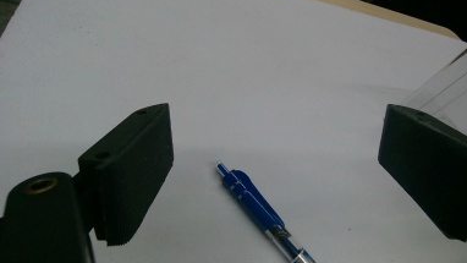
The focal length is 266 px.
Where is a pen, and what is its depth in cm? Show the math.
Pixel: (259, 208)
Endpoints: (254, 223), (272, 208)
Size in pixels = √((272 − 254)² + (223 − 208)²) = 23 px
Actual size ≈ 1.5 cm
Depth = focal length × actual size / size in pixels = 266 × 1.5 / 23 = 17.3 cm
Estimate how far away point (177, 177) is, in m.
0.174
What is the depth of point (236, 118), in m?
0.220
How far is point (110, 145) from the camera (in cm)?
6.9
